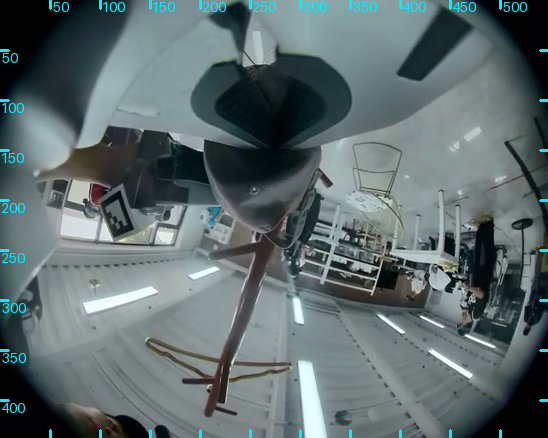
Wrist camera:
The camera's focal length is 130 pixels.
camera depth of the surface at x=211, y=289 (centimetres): 300
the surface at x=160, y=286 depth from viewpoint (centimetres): 210
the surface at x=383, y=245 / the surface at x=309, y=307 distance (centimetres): 332
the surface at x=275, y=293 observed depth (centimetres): 412
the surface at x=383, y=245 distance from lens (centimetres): 373
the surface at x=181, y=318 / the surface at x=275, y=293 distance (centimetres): 311
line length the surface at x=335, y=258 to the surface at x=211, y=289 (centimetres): 388
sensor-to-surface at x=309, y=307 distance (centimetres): 353
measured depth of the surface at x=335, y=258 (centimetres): 400
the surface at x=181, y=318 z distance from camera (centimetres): 164
